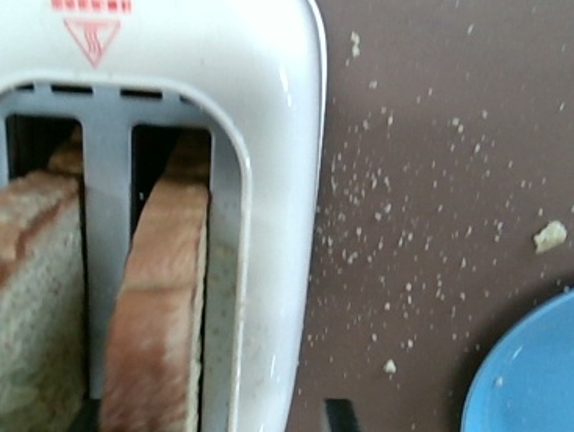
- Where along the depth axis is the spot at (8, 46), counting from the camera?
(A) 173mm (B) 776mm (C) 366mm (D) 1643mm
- A
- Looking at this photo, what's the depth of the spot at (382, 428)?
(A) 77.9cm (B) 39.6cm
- B
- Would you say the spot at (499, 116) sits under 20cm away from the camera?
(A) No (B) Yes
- A
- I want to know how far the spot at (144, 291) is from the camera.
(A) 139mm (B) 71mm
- A
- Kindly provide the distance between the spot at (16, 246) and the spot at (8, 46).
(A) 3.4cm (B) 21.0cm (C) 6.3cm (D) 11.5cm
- C
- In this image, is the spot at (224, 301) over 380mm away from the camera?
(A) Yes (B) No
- B
